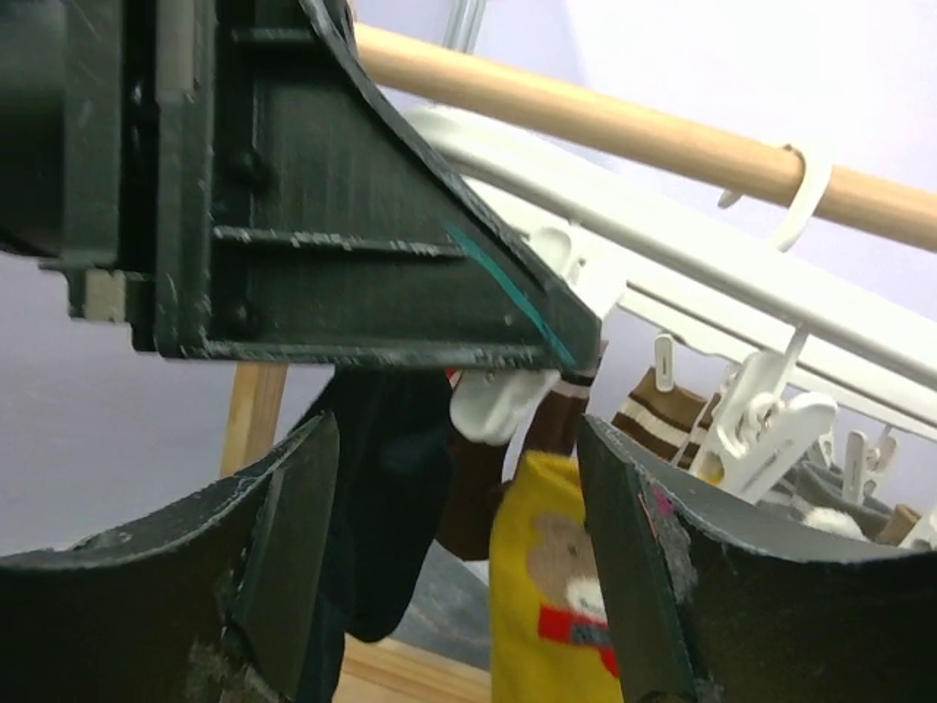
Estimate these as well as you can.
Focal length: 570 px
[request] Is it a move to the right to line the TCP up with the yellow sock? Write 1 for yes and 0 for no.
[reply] 1
